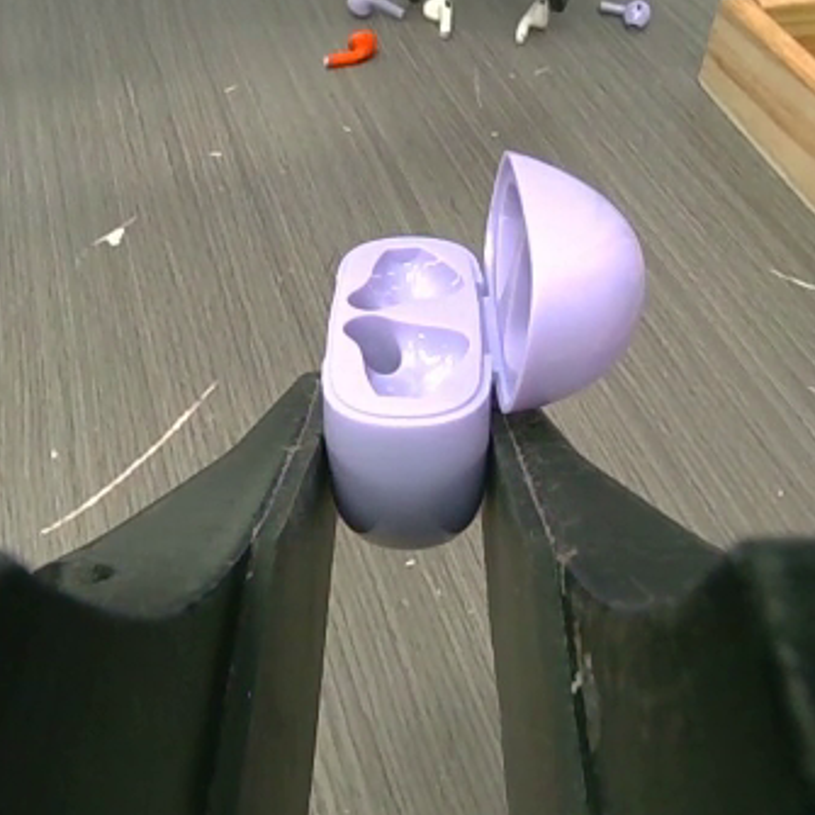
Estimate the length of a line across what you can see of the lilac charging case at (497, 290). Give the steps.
Physical span ≈ 4.6 cm
Edges: (332, 473), (590, 188)
Span in the image = √((590 - 332)² + (473 - 188)²) = 384 px
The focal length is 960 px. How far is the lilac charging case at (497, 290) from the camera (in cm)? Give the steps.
Depth = focal length · physical span / span in the image = 960 · 4.6 / 384 = 11.5 cm
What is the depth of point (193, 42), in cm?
52.1
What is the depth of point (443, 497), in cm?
11.2
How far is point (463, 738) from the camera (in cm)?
26.4
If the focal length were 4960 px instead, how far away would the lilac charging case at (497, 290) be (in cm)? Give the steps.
Depth = focal length · physical span / span in the image = 4960 · 4.6 / 384 = 59.4 cm
